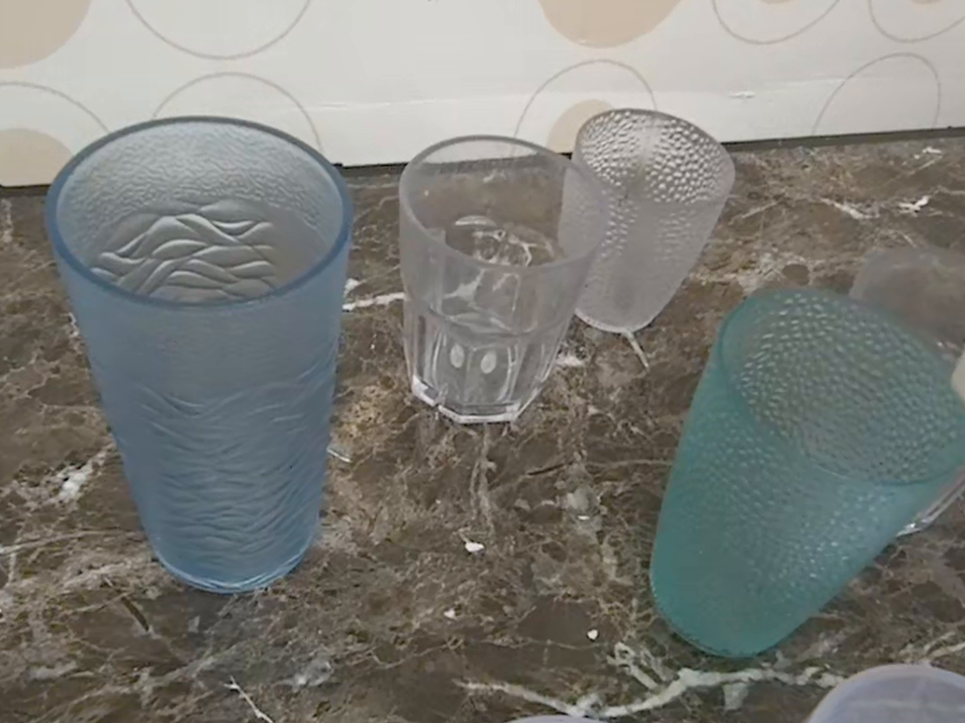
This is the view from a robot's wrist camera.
The tall blue tumbler at column 195, row 210 stays where it is. Does the teal tumbler at column 826, row 441 need to be moved left or right to reach it?
left
Does the width of the tall blue tumbler at column 195, row 210 fall short of 15 centimetres? Write 1 for yes and 0 for no.
1
To reach the teal tumbler at column 826, row 441, which vertical direction in the picture must the tall blue tumbler at column 195, row 210 travel?
down
